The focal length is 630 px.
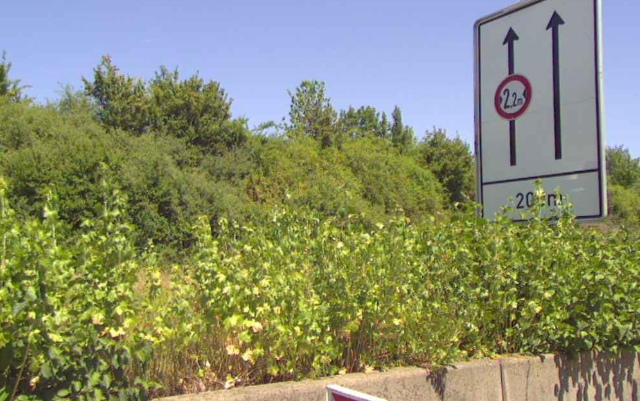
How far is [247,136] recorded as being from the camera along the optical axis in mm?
34639

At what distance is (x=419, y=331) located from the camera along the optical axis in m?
3.60

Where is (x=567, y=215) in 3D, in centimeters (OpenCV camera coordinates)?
(224, 15, 625)

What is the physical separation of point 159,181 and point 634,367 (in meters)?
23.2

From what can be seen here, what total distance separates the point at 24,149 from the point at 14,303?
24611 mm

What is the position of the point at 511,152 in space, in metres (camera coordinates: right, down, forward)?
(1.77, -0.42, 6.40)

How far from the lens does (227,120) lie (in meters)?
33.6

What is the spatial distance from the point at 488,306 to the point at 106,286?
256cm

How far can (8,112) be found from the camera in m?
26.5

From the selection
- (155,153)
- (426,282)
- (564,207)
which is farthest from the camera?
(155,153)

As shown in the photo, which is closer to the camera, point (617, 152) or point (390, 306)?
point (390, 306)

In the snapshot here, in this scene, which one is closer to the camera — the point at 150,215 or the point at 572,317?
the point at 572,317

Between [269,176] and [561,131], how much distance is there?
26331 millimetres

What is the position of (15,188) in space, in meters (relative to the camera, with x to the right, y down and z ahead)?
(-12.05, -0.49, 23.66)

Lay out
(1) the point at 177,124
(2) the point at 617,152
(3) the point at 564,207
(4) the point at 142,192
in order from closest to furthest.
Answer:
(3) the point at 564,207 → (4) the point at 142,192 → (1) the point at 177,124 → (2) the point at 617,152

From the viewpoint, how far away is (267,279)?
3062 mm

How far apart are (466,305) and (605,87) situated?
8.95ft

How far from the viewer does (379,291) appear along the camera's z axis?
3343mm

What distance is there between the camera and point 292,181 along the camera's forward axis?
33.2m

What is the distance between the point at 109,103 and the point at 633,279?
27.7 metres

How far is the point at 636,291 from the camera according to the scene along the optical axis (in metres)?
4.84

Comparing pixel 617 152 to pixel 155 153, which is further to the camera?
pixel 617 152

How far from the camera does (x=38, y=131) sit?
27.2 metres
